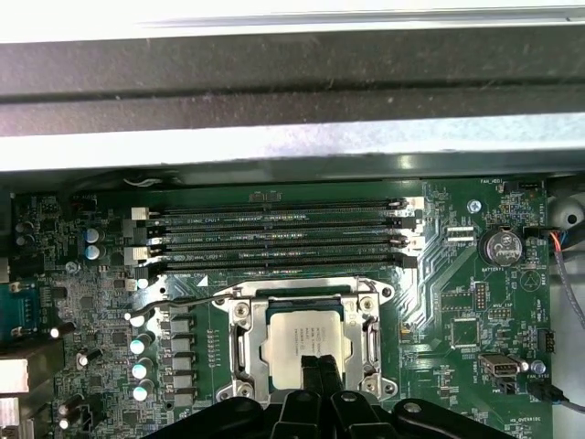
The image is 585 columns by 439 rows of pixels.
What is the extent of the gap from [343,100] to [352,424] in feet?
0.261

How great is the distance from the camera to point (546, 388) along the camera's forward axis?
0.201m

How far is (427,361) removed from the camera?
20.7 cm

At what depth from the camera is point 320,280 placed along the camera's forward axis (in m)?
0.203

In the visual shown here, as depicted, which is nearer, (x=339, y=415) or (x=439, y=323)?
(x=339, y=415)

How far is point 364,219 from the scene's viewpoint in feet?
0.663

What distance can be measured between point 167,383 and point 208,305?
0.050 meters

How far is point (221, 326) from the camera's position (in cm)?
20.4

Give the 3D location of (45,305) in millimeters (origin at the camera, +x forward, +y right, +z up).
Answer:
(202, -139, -45)

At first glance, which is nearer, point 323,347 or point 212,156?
point 212,156

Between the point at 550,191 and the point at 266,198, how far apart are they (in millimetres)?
160

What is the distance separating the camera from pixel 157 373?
0.204m

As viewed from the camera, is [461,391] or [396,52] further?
[461,391]

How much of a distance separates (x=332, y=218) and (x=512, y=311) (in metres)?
0.118

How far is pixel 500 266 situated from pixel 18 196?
0.899 ft

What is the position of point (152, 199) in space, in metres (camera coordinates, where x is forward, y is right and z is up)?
(0.202, -0.078, 0.014)

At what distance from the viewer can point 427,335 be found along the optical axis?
0.678ft

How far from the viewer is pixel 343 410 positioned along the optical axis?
101 millimetres

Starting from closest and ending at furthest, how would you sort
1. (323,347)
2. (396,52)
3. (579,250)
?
(396,52)
(323,347)
(579,250)

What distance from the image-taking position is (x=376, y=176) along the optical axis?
7.76 inches

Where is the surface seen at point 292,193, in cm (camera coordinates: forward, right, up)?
(20.3, 0.0, 1.7)

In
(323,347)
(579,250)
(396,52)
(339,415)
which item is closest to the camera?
(396,52)

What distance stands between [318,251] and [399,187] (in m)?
0.058
